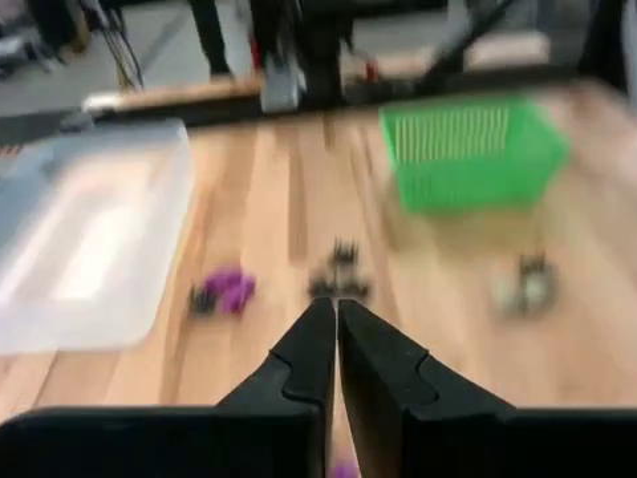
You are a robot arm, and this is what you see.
The actual distance between point (43, 97) and point (210, 82) is close to 3092 mm.
Of point (43, 97) and point (282, 290), the more remote from the camera is point (43, 97).
Between point (435, 82) and point (210, 82), the greater distance from the camera belongs to point (210, 82).
The actual distance between point (435, 82) and point (136, 213) is close to 415 mm.
From the viewpoint of this photo, point (136, 213) is 460 mm away.
Point (282, 290) and point (377, 89) are 348 mm apart.
Of the pair point (274, 195) and point (377, 89), the one farther out is point (377, 89).
